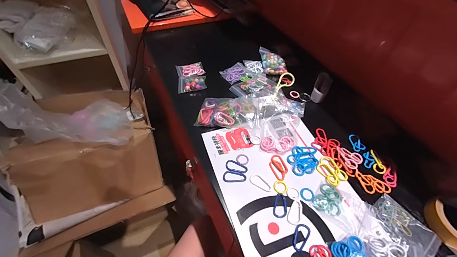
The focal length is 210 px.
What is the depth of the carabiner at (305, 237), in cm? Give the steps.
Edge pixels: (304, 224), (296, 251)
Physical size ≈ 4.7 cm
Size in pixels = √((304 − 296)² + (251 − 224)²) = 28 px
Depth = focal length × physical size / size in pixels = 210 × 4.7 / 28 = 35.2 cm
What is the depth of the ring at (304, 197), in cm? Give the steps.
Edge pixels: (300, 194), (314, 194)
Physical size ≈ 2.7 cm
Size in pixels = 314 − 300 = 14 px
Depth = focal length × physical size / size in pixels = 210 × 2.7 / 14 = 40.5 cm
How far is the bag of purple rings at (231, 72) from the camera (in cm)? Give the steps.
Edge pixels: (223, 79), (245, 68)
Physical size ≈ 7.0 cm
Size in pixels = √((245 − 223)² + (79 − 68)²) = 25 px
Depth = focal length × physical size / size in pixels = 210 × 7.0 / 25 = 58.8 cm
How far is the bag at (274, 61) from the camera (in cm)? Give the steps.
Edge pixels: (268, 49), (268, 74)
Physical size ≈ 7.5 cm
Size in pixels = 74 − 49 = 25 px
Depth = focal length × physical size / size in pixels = 210 × 7.5 / 25 = 63.0 cm
